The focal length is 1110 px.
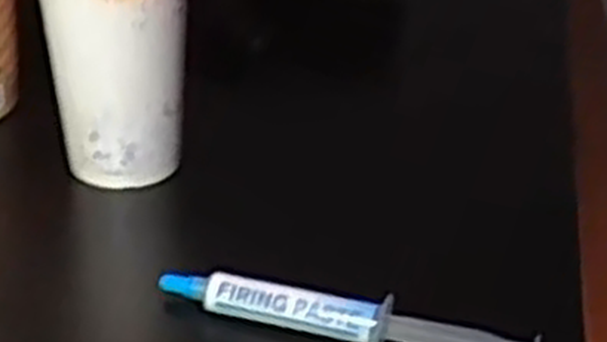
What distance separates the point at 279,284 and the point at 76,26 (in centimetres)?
15.6

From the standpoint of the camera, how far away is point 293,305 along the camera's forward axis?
45.6 cm

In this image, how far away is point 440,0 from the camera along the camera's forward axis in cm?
78.9

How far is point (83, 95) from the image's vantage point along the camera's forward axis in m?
0.529

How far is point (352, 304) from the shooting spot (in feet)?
1.485

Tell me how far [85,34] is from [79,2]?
0.016 m

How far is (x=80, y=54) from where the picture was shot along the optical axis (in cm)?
51.6

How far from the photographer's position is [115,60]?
511mm

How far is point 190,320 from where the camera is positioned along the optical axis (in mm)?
478

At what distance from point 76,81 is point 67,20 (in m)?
0.031

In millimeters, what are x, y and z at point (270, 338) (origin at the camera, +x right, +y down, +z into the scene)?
(-14, 71, 466)

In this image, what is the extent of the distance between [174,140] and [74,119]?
50mm

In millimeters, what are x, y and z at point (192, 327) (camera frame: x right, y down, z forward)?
(-49, 68, 480)

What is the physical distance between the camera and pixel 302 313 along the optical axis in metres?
0.457

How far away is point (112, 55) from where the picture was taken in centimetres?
51.0

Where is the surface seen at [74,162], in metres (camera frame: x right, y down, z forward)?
(-0.116, -0.004, 0.558)
